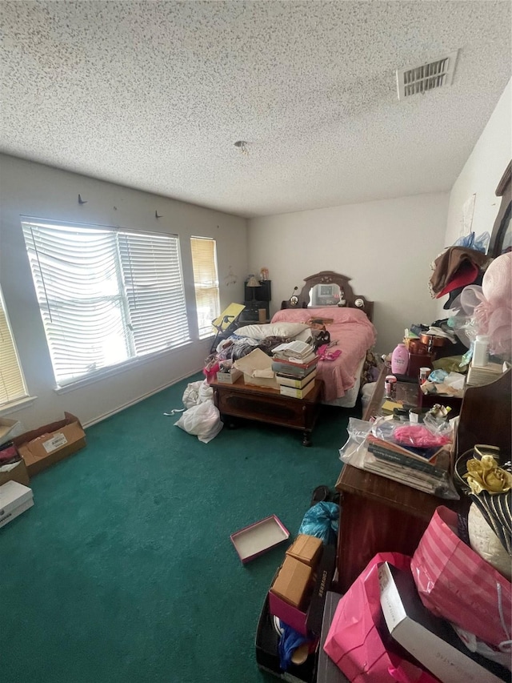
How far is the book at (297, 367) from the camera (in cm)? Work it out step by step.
Endpoints: (271, 367), (316, 365)
True size ≈ 35.0 cm
Size in the image = sqrt((316 - 271)^2 + (367 - 365)^2) = 45 px
Focal length ≈ 280 px
Distance from the camera = focal length * true size / size in the image = 280 * 35.0 / 45 = 217.8 cm
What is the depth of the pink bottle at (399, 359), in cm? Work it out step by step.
Endpoints: (399, 343), (399, 375)
True size ≈ 19.6 cm
Size in the image = 375 - 343 = 32 px
Distance from the camera = focal length * true size / size in the image = 280 * 19.6 / 32 = 171.5 cm
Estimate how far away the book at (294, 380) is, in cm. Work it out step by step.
Endpoints: (276, 382), (316, 374)
True size ≈ 31.2 cm
Size in the image = sqrt((316 - 276)^2 + (382 - 374)^2) = 41 px
Distance from the camera = focal length * true size / size in the image = 280 * 31.2 / 41 = 213.1 cm
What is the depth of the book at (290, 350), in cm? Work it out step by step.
Endpoints: (272, 350), (313, 352)
True size ≈ 32.8 cm
Size in the image = sqrt((313 - 272)^2 + (352 - 350)^2) = 41 px
Distance from the camera = focal length * true size / size in the image = 280 * 32.8 / 41 = 224.0 cm
